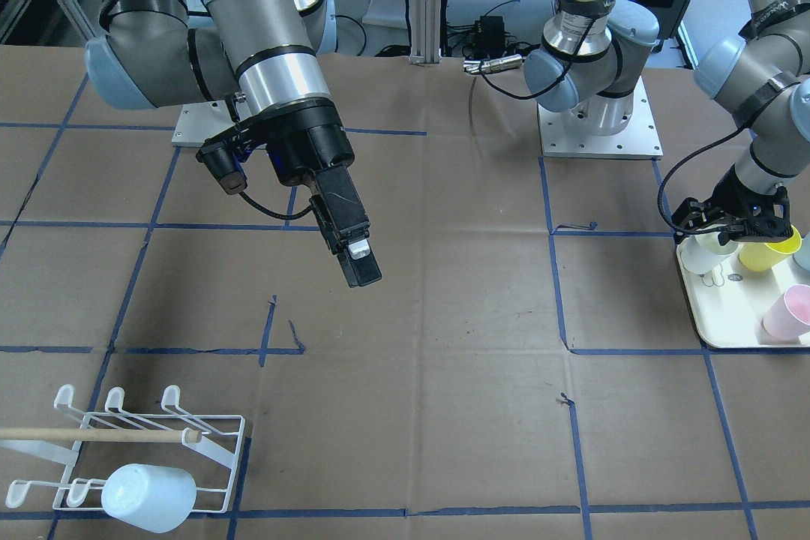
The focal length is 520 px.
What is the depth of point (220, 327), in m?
0.861
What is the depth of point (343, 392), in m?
0.813
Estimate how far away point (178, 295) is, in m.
0.884
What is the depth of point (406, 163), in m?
1.048
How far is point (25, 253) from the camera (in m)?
0.906
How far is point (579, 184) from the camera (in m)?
1.045
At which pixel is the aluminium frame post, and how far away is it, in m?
(424, 15), 1.090 m
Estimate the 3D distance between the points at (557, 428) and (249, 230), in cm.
63.9
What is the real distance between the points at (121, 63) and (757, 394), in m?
0.972
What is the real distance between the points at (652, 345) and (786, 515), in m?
0.300
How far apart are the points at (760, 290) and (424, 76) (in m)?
0.810
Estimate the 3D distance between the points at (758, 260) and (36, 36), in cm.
303.6
